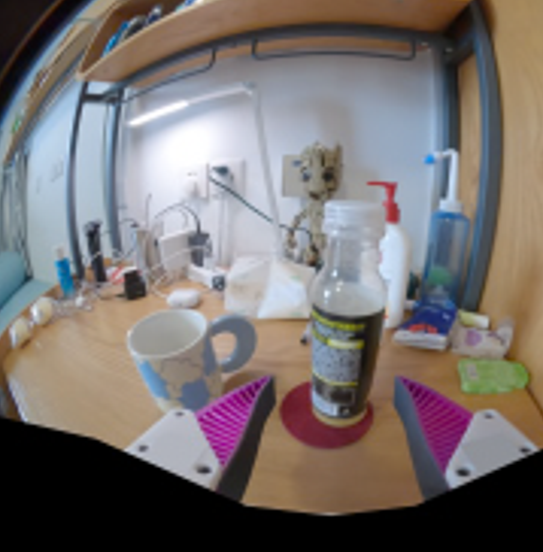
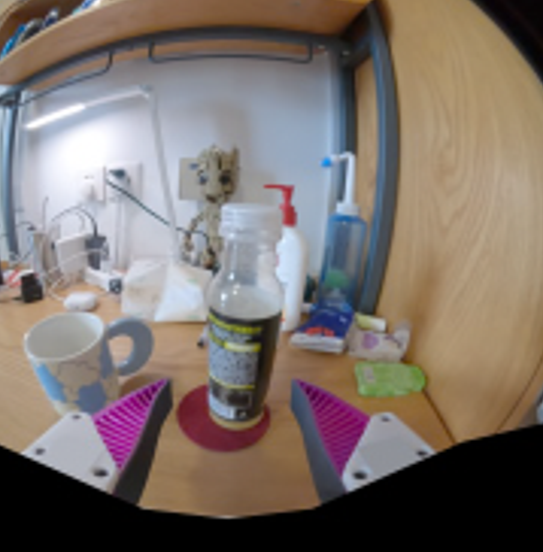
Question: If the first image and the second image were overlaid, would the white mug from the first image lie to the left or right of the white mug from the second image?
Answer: right

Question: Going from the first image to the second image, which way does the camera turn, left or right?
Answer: right

